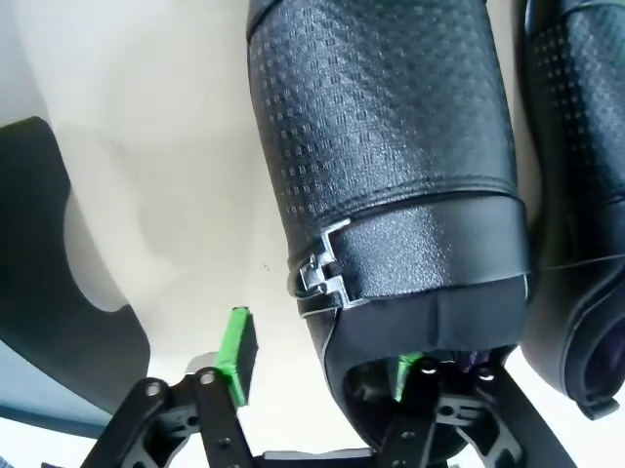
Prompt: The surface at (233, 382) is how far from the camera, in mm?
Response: 105 millimeters

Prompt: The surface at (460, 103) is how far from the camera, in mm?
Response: 90 millimeters

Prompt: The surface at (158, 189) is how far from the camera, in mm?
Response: 158 millimeters

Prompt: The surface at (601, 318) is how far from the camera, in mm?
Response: 110 millimeters

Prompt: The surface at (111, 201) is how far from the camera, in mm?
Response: 159 millimeters

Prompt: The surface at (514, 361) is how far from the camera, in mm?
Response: 253 millimeters

